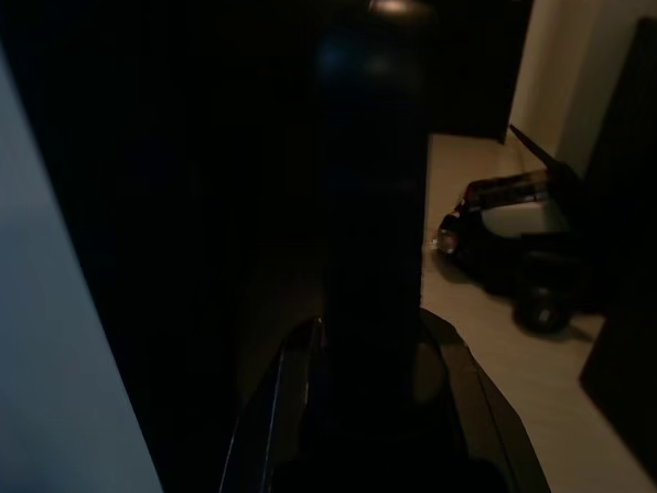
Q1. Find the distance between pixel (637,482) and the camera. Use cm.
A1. 84.5 cm

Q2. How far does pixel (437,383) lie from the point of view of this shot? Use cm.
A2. 7.1 cm

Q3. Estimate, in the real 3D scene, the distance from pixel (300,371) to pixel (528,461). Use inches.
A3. 1.5 in

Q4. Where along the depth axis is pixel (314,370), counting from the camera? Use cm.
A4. 7.6 cm

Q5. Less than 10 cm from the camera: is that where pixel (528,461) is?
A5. yes

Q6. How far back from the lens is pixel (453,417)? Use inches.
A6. 2.7 in

